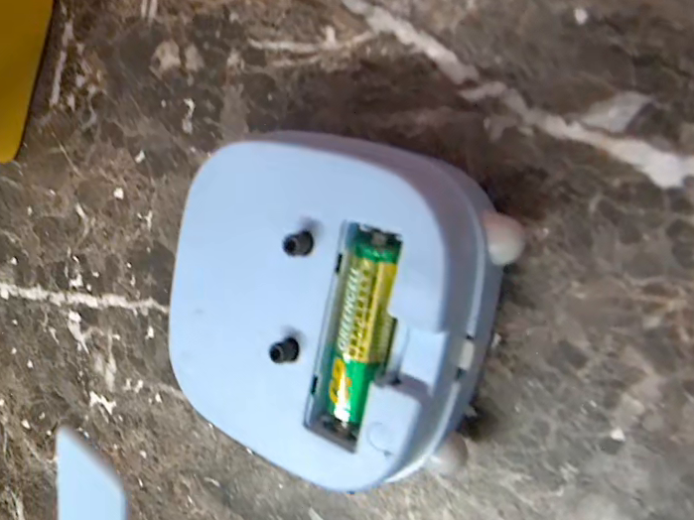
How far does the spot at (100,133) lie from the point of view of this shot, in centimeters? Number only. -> 28.6
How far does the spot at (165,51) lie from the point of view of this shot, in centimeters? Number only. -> 26.4
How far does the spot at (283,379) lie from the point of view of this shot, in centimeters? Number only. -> 20.0
